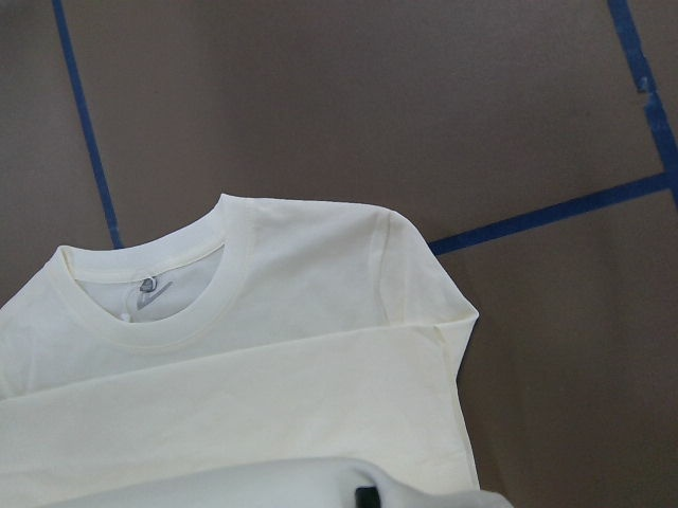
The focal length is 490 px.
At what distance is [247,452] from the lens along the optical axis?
0.37m

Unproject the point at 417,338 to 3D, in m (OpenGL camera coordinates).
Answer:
(0.051, -0.057, -0.324)

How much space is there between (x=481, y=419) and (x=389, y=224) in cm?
14.2

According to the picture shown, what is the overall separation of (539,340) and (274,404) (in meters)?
0.19

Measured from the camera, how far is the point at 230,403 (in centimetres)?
37.3

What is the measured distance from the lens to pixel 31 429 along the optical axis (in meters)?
0.43

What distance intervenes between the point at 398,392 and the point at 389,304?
59 mm

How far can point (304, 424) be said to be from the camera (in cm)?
35.4

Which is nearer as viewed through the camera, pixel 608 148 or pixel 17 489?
pixel 608 148

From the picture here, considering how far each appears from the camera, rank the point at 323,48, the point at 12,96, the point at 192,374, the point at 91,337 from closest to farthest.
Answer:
the point at 323,48
the point at 192,374
the point at 91,337
the point at 12,96

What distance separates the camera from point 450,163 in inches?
12.82

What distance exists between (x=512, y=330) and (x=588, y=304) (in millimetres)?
48

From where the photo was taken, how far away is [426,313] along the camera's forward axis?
1.068 ft

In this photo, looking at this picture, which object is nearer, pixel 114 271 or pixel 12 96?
pixel 114 271

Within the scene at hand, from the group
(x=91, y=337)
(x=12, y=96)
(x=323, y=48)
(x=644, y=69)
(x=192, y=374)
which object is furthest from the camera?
(x=12, y=96)

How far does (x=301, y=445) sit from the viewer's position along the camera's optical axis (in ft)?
1.16

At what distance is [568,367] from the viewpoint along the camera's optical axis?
0.30 metres

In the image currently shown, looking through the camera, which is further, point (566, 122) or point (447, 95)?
point (447, 95)

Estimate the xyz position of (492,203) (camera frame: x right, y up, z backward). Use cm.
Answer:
(9.8, 3.2, -31.7)

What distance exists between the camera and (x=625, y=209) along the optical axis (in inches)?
11.55

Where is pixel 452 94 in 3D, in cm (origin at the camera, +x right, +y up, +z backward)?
(7.5, 10.5, -32.5)

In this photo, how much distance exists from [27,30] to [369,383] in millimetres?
435

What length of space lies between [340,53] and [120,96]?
19.4cm
